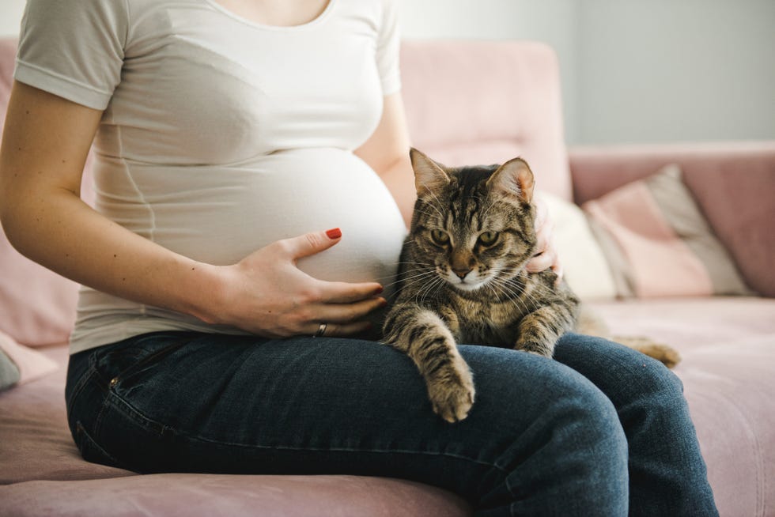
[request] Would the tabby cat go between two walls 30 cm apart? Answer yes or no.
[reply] yes
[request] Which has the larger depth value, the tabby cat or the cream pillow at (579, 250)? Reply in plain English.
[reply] That would be the cream pillow.
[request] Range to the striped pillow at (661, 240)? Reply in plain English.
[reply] About 194 cm.
